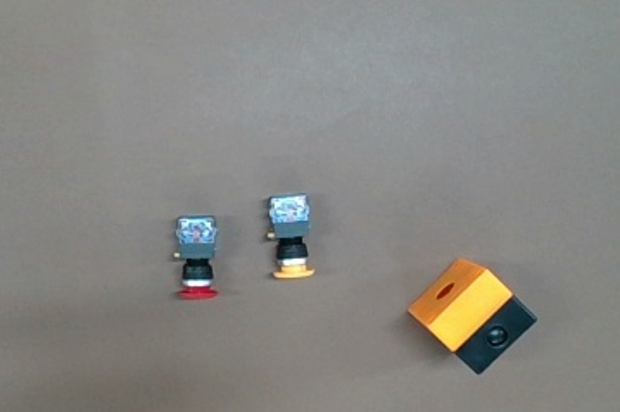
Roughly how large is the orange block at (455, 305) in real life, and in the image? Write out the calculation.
Actual span ≈ 7.1 cm
Endpoints: (430, 331), (489, 272)
Span in pixels = √((489 - 430)² + (331 - 272)²) = 83 px
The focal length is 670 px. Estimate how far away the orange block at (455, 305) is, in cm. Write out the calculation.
Distance = focal length × actual span / span in pixels = 670 × 7.1 / 83 = 57.3 cm
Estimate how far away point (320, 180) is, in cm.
63.7
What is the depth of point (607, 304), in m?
0.65
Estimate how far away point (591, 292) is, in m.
0.64
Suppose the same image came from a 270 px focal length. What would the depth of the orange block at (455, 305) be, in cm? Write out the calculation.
Distance = focal length × actual span / span in pixels = 270 × 7.1 / 83 = 23.1 cm
